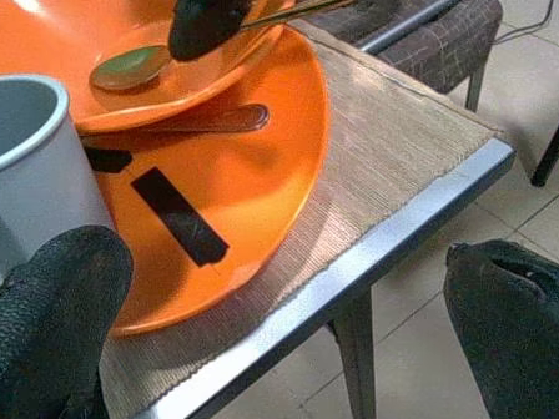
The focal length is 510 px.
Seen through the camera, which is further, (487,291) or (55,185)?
(55,185)

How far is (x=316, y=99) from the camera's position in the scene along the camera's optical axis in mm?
278

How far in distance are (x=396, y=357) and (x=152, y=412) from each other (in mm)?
711

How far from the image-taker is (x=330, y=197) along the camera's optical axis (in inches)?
10.15

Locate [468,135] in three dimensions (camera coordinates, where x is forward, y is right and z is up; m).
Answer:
(0.269, 0.097, 0.038)

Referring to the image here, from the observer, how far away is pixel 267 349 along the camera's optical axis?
0.717 feet

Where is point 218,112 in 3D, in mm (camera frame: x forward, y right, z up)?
(290, -35, 55)

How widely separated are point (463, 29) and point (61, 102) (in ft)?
2.35

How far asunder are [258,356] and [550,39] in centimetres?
129.0

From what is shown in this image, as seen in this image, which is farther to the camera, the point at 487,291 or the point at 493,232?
the point at 493,232

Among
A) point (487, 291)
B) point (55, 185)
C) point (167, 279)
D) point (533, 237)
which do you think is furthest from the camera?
point (533, 237)

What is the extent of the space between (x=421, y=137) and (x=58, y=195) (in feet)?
0.60

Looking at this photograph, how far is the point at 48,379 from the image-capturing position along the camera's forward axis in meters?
0.06

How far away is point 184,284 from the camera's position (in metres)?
0.23

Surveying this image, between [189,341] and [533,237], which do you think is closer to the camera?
[189,341]

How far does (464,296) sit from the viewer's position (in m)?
0.10

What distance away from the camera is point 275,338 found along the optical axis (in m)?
0.22

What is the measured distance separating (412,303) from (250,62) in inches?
29.34

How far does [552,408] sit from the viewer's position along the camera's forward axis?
2.86 inches

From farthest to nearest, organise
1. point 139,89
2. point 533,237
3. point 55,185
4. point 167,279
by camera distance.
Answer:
point 533,237 → point 139,89 → point 167,279 → point 55,185

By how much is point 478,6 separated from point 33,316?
2.763 feet

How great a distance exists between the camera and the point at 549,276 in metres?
0.08

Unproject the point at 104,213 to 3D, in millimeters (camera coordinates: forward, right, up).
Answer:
(227, -80, -2)
